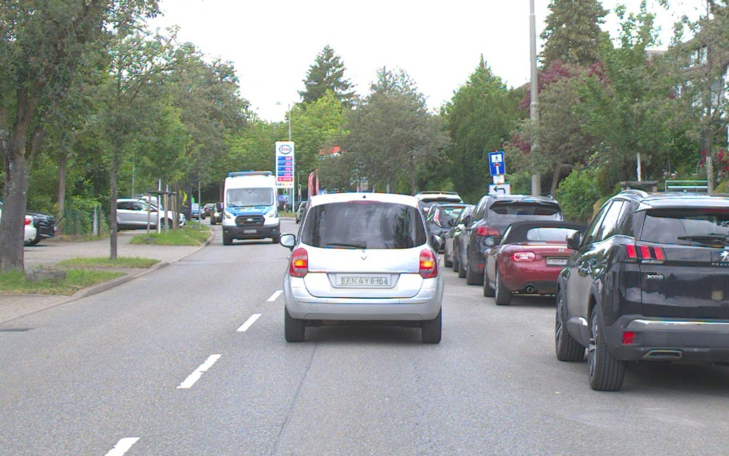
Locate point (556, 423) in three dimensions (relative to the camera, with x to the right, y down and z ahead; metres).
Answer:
(1.33, 1.34, 12.53)

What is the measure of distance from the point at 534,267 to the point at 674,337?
11.8 m

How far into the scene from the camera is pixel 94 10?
30.8m

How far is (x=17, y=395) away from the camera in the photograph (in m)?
14.7

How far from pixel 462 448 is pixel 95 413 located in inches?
131

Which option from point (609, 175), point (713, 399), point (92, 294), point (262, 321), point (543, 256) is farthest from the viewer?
point (609, 175)

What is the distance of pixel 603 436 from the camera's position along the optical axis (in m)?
11.9

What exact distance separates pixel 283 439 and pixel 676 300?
3864 mm

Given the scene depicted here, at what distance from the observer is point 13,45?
31.9 metres

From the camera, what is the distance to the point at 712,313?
45.4 feet

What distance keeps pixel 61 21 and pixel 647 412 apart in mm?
20230

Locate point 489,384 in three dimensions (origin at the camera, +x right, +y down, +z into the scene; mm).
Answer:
(1042, 1298, 15113)

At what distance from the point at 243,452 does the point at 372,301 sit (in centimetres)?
701

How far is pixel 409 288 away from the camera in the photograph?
18000 mm

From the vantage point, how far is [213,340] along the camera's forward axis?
778 inches

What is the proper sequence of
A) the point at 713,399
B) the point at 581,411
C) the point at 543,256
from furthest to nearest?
the point at 543,256 → the point at 713,399 → the point at 581,411

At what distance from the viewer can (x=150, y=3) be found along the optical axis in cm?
2983

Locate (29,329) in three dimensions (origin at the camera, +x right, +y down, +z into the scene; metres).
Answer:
(-4.13, 1.24, 22.48)

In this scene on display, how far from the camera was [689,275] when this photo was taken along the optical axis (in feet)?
45.7

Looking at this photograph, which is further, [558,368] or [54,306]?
[54,306]

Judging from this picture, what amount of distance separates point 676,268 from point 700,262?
0.81ft

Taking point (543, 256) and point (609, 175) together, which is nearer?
point (543, 256)

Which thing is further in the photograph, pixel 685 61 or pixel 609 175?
pixel 609 175
